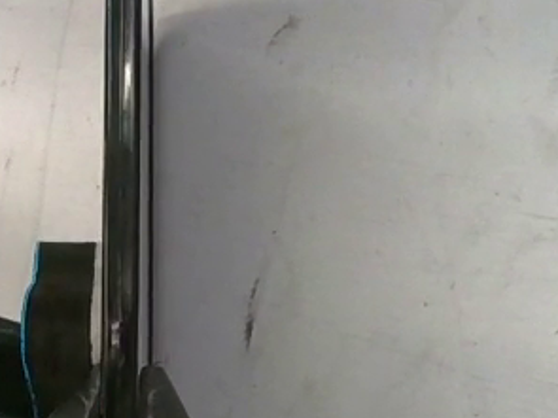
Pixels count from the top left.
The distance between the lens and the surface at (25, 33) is 382 millimeters.
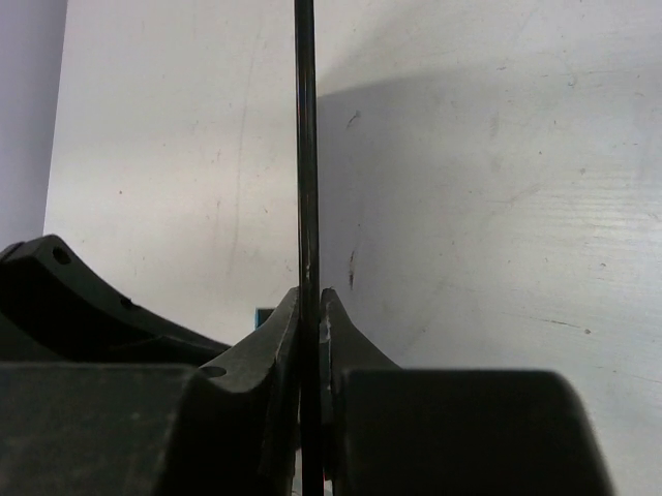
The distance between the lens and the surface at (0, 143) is 642 millimeters.
